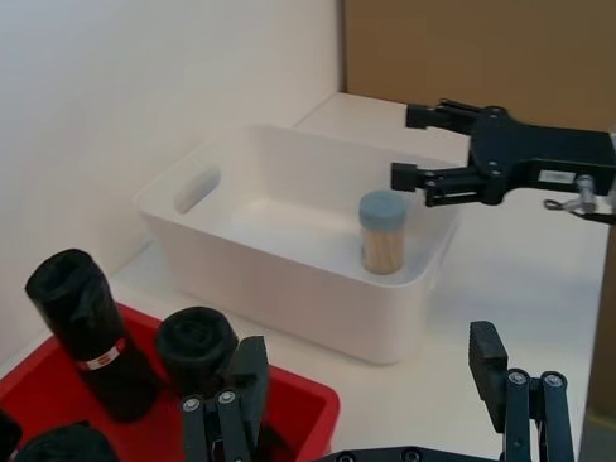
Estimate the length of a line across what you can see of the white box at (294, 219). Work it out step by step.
Actual size ≈ 22.0 cm
Opposite edges: (260, 322), (323, 134)
Apparent size = √((323 - 260)² + (322 - 134)²) = 198 px
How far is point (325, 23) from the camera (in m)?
0.861
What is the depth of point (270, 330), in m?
0.487
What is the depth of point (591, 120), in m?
0.763
